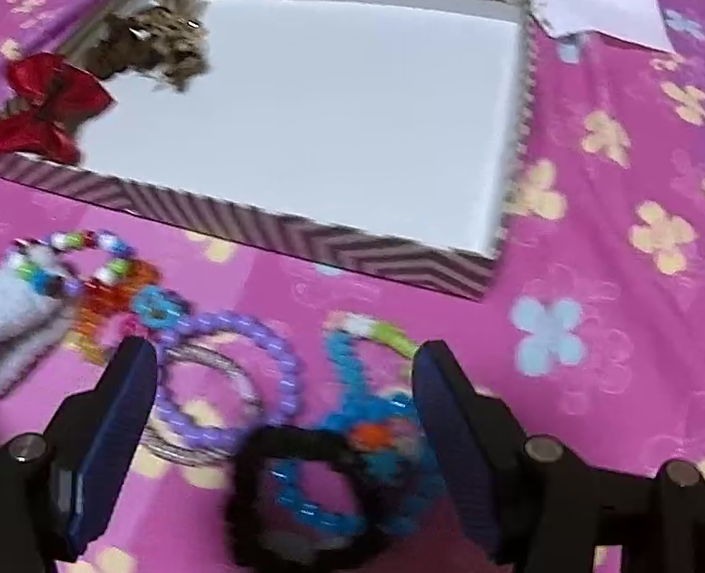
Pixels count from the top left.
What distance is point x=281, y=511 from the camera at? Round it. Tell me briefly.
18 centimeters from the camera.

For this photo, is point x=54, y=29 or point x=265, y=450 closer to the camera? Tell me briefly.
It looks like point x=265, y=450 is nearer.

What depth does the camera see point x=628, y=339 at? Round it. Tell me briefly.
Roughly 20 centimeters.

Which is farther from the spot the photo was taken from, point x=73, y=317 or point x=109, y=429? Tell me briefly.
Point x=73, y=317 lies farther out.

How far are point x=628, y=339 and point x=483, y=267 from each other? Round it. Tell me briefly.
I get 8 centimeters.

